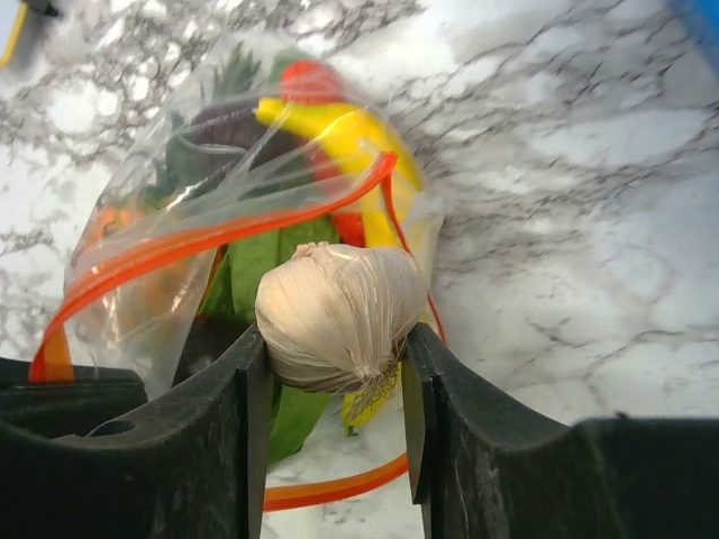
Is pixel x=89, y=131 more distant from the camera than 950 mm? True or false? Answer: False
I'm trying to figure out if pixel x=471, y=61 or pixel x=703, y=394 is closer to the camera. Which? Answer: Pixel x=703, y=394
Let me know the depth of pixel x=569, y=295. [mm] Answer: 240 mm
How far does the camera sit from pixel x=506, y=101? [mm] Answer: 261 mm
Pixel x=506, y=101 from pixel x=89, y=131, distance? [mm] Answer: 376 mm
